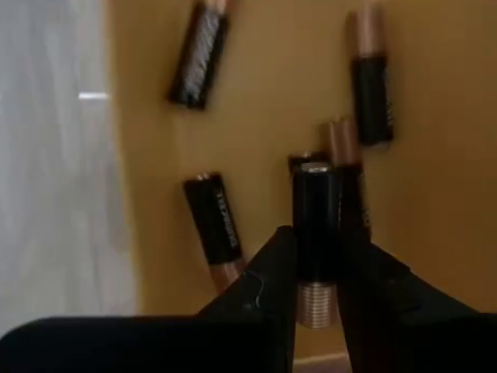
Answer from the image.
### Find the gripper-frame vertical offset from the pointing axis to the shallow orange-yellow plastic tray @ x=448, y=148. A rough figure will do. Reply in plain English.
In the gripper's frame, the shallow orange-yellow plastic tray @ x=448, y=148's up/down displacement from the approach line is 1 inch up.

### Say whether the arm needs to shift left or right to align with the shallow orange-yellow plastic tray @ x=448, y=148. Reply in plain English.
To reach the shallow orange-yellow plastic tray @ x=448, y=148, the hand has to go right.

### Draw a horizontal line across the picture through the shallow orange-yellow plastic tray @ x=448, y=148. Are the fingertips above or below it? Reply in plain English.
In the picture, the fingertips are below the shallow orange-yellow plastic tray @ x=448, y=148.

